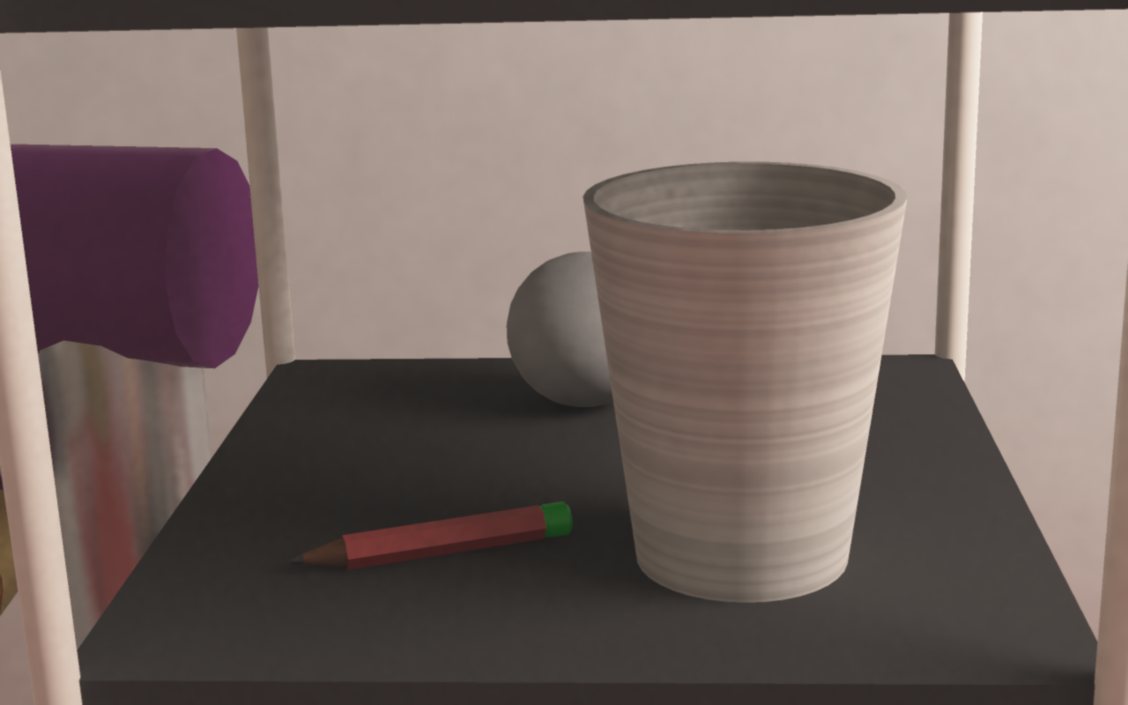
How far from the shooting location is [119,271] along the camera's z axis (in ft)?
2.197

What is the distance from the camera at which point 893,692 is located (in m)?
0.418

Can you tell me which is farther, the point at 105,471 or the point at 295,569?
the point at 105,471

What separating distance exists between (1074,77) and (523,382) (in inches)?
22.43

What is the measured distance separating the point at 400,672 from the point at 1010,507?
204 mm

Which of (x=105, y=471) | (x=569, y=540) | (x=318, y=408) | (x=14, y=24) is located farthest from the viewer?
(x=105, y=471)

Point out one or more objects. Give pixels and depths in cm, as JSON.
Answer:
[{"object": "cup", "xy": [744, 364], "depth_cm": 43.1}]

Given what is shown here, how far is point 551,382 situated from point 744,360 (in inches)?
6.75

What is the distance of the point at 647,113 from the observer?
112.1 centimetres

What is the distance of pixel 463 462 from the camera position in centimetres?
56.8

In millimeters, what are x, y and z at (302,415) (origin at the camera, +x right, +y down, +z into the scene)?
(-96, 23, 616)

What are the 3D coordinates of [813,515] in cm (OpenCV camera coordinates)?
(6.8, 4.4, 45.5)

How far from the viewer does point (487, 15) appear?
372mm

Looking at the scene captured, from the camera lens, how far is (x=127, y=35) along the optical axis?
3.848 ft

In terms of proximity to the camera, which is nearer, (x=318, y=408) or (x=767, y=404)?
(x=767, y=404)

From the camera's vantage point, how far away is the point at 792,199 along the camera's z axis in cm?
49.4

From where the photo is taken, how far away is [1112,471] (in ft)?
1.299

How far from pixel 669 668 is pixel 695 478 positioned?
52 millimetres
